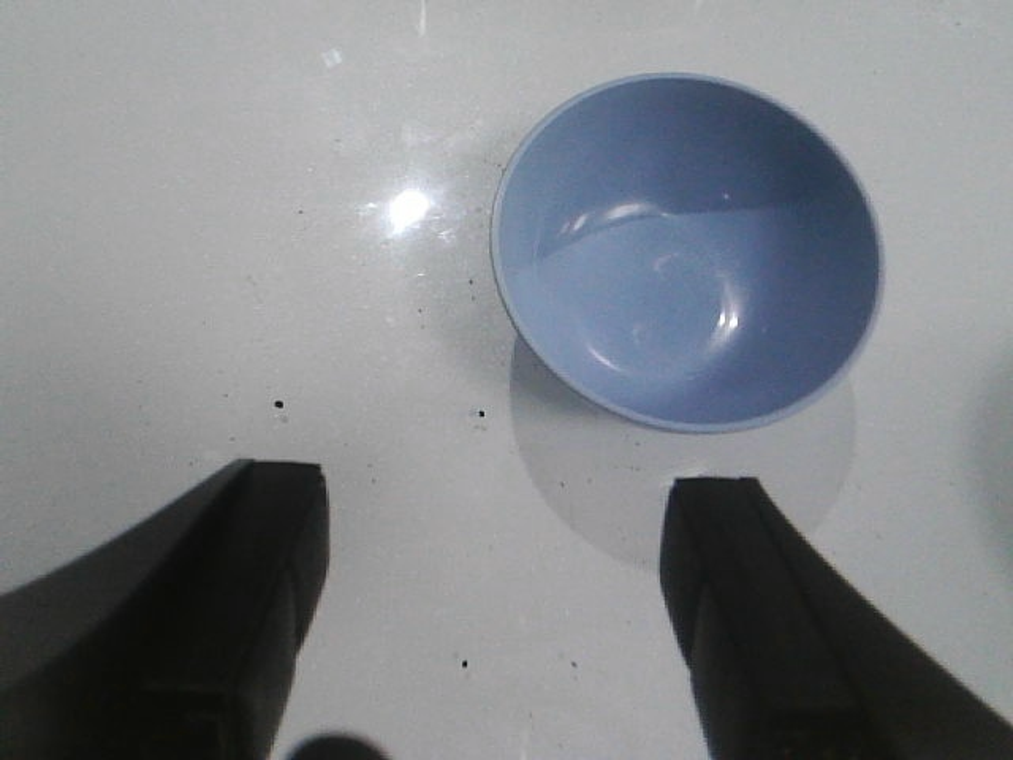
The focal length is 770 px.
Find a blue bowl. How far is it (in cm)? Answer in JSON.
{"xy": [687, 249], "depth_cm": 32.9}
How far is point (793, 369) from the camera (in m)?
0.277
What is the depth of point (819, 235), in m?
0.293
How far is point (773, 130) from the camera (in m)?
0.297
